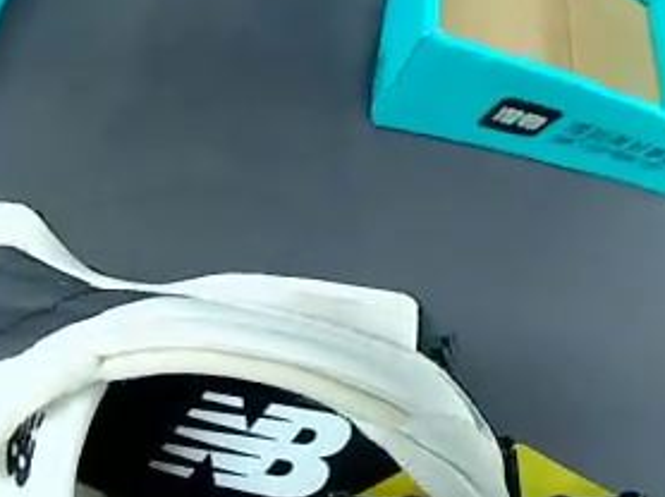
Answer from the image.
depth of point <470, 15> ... 18.4 inches
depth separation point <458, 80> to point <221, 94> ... 2.7 inches
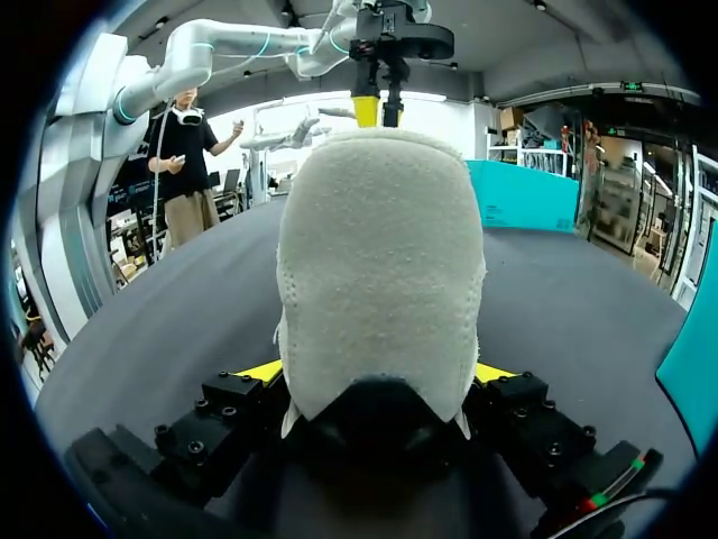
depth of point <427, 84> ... 142.7 inches
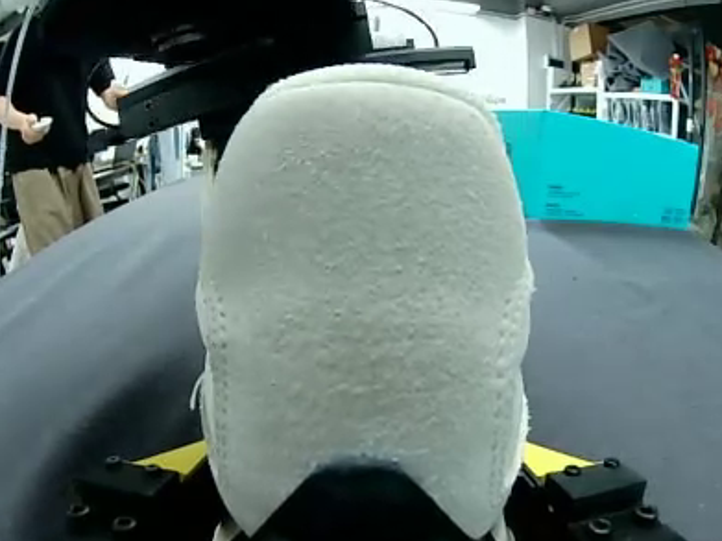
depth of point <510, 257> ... 2.6 inches
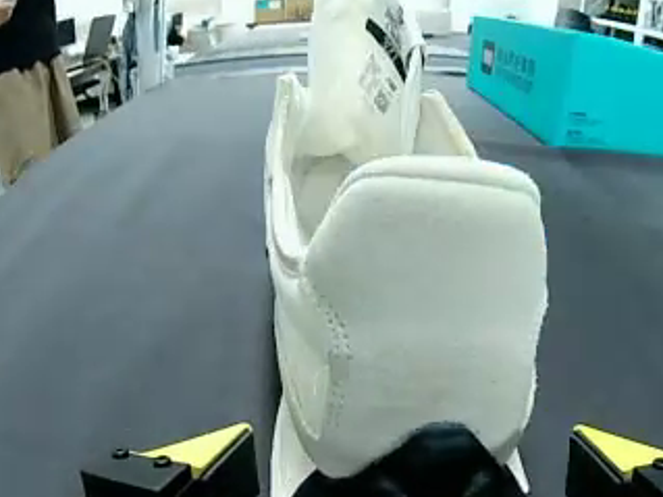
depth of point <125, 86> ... 88.2 inches
